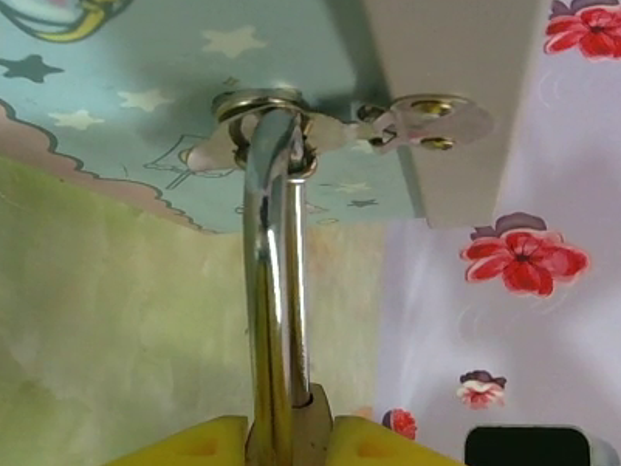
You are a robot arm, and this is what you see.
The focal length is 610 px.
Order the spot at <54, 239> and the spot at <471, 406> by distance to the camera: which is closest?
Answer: Pretty sure it's the spot at <54, 239>.
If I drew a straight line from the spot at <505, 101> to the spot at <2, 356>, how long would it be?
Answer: Approximately 0.093 meters.
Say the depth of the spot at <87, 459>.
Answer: I'd say 0.131 meters.
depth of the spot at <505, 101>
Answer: Somewhere near 0.076 meters.
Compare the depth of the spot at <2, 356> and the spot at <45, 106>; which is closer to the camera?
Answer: The spot at <45, 106>, by the look of it.
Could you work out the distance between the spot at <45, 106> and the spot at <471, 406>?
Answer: I'd say 0.579 meters.
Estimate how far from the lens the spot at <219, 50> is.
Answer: That's 0.064 meters.
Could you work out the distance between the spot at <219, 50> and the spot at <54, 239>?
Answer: Roughly 0.072 meters.
